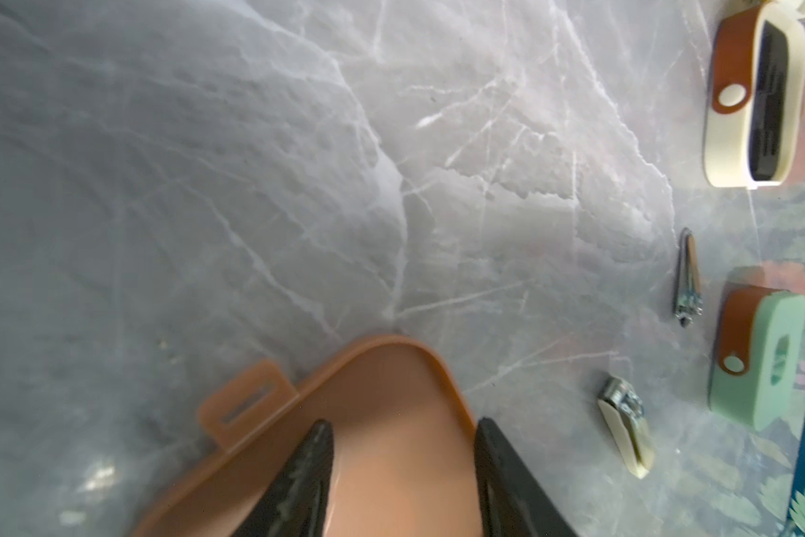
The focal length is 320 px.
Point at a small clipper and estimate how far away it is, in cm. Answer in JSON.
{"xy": [618, 400], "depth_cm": 17.6}
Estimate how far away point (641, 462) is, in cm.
20.2
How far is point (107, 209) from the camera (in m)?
0.073
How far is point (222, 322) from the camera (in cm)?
8.6
